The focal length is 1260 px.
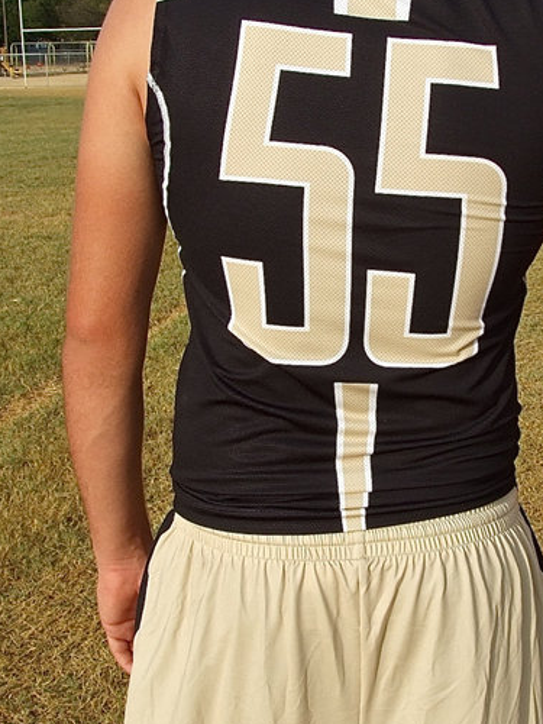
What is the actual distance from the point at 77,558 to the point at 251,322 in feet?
11.4

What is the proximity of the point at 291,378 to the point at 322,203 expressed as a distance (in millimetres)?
218

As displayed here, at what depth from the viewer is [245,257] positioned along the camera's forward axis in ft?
4.83

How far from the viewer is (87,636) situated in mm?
4170

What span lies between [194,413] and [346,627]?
1.08 feet

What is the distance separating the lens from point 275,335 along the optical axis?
1.49 meters

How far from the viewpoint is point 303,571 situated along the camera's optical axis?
151 cm

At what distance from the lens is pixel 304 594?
151 centimetres

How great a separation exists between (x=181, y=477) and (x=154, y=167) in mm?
393

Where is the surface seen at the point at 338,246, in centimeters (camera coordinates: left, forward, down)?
(-8, 144, -13)

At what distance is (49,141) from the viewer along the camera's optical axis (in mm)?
24721

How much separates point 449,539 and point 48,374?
6259 mm

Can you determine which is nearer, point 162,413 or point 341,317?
point 341,317

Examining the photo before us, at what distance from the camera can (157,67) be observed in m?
1.44

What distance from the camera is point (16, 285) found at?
1022 cm

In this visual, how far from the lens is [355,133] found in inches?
55.5

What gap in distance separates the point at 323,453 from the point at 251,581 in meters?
0.18

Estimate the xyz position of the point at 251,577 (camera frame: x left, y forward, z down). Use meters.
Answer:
(0.02, 1.53, 0.26)

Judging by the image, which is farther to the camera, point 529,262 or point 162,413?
point 162,413

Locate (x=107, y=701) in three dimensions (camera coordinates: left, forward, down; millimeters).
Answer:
(470, 3743, 985)
